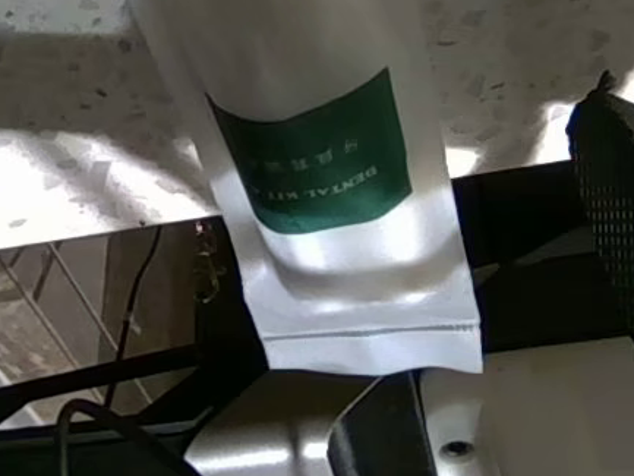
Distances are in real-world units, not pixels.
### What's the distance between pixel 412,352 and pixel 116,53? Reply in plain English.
The distance separating pixel 412,352 and pixel 116,53 is roughly 8.5 cm.

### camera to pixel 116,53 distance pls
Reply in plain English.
From the lens, pixel 116,53 is about 13.3 cm away.

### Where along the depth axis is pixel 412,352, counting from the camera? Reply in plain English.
From the lens, pixel 412,352 is about 18.7 cm away.

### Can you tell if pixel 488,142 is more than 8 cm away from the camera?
yes

